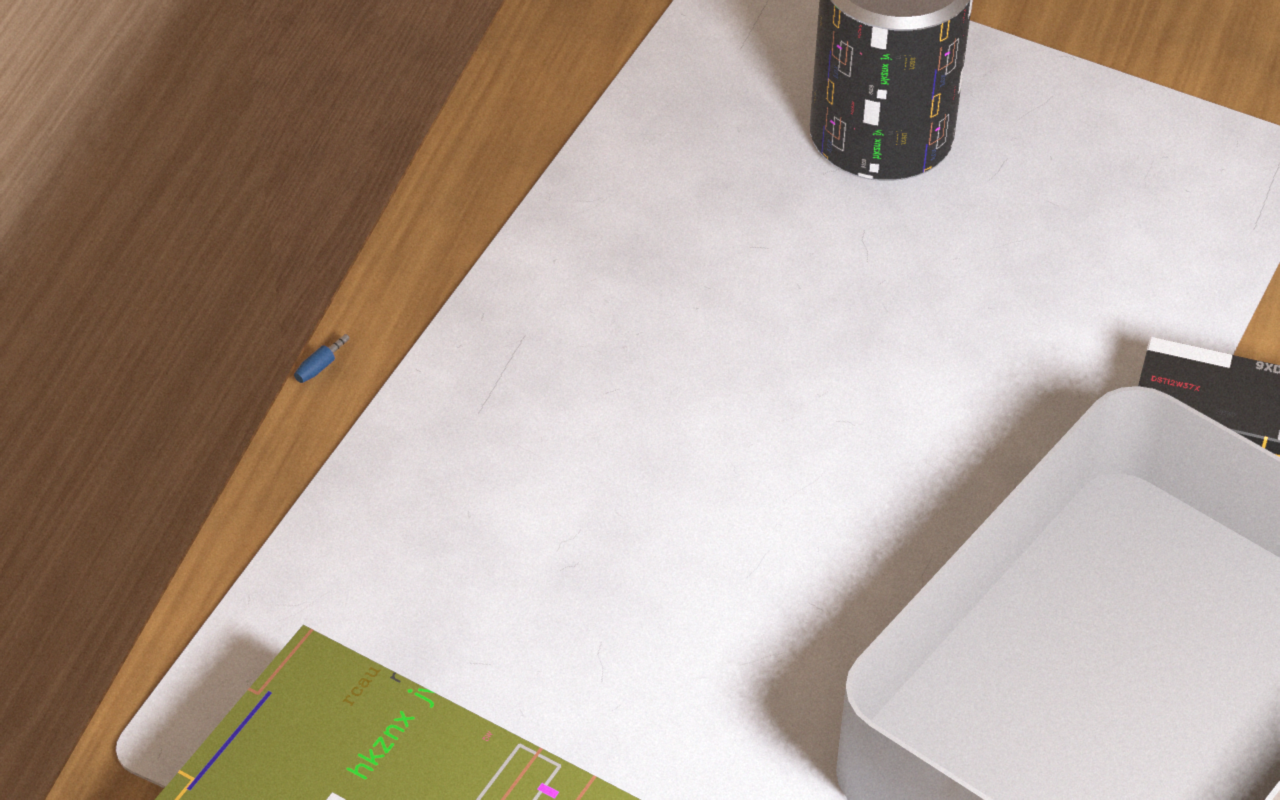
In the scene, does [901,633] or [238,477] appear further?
[238,477]

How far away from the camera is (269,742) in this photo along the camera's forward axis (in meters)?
1.22

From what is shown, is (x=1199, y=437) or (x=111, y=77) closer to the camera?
(x=1199, y=437)

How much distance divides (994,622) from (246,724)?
1.086ft

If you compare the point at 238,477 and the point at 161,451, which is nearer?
the point at 238,477

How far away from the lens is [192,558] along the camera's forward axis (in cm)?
132.6

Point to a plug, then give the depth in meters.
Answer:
(318,360), 1.393 meters

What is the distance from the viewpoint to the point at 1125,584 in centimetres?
131.7

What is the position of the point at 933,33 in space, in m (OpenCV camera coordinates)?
(0.140, -0.175, 1.409)

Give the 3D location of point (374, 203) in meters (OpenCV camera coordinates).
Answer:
(-0.232, -0.172, 2.578)

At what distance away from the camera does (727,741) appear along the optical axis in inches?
49.71

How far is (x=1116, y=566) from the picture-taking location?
1323 mm

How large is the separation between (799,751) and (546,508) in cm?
17.2

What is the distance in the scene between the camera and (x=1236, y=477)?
4.309 feet

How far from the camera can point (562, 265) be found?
144.4 centimetres

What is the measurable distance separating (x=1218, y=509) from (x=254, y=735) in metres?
0.45

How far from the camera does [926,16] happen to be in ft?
4.61

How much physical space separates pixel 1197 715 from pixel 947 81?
351mm
